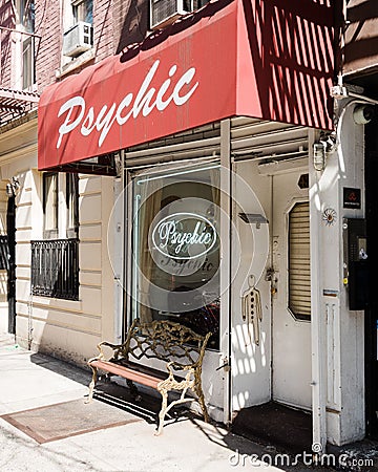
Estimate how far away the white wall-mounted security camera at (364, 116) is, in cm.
487.9
